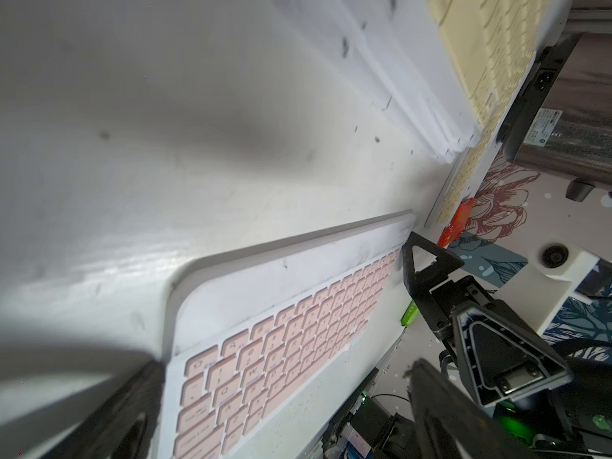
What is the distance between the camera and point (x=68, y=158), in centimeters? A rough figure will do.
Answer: 5 centimeters
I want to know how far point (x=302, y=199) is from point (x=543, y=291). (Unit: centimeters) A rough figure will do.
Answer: 25 centimeters
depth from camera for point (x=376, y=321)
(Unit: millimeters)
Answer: 369 millimeters
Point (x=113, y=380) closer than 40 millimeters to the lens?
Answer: nope
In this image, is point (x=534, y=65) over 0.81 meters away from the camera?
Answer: nope
